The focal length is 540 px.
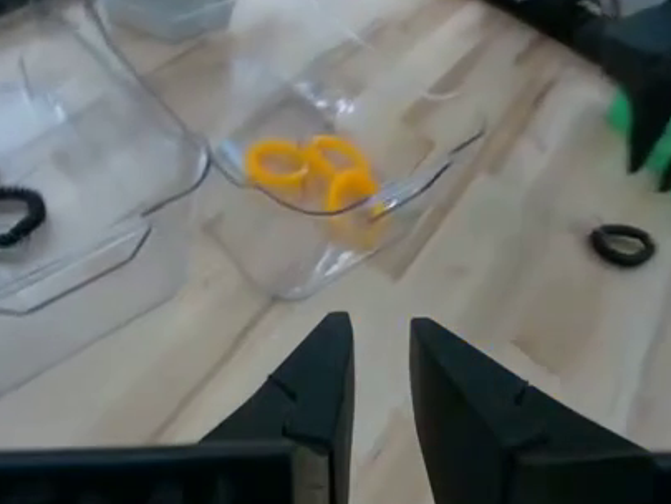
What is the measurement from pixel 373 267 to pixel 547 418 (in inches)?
12.53

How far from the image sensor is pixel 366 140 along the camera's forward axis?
459 millimetres

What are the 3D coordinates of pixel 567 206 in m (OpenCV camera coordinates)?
(0.204, -0.040, 0.468)

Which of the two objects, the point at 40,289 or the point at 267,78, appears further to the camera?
the point at 267,78

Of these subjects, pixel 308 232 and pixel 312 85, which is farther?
pixel 312 85

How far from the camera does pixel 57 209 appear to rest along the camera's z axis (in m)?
0.35

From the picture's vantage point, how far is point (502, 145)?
0.50 m

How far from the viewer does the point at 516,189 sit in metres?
0.47

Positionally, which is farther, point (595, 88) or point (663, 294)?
point (595, 88)

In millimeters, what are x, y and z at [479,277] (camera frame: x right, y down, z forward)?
(108, 19, 400)

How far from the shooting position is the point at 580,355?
379mm

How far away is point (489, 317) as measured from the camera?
15.00 inches

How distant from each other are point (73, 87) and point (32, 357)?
0.23m

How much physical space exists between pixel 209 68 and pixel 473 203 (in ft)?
0.84

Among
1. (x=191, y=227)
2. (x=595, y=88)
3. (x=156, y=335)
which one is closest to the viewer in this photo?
(x=156, y=335)

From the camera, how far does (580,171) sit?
0.50 meters

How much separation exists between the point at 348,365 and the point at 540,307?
34.7 cm

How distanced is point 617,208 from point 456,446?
0.47 meters

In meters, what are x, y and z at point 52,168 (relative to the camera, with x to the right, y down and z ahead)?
(-0.197, -0.058, 0.372)

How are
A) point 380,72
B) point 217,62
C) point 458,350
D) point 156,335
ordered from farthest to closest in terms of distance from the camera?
point 380,72, point 217,62, point 156,335, point 458,350

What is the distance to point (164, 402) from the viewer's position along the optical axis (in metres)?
0.30

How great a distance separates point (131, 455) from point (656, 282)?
490 millimetres

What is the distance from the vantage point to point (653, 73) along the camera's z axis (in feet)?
1.06
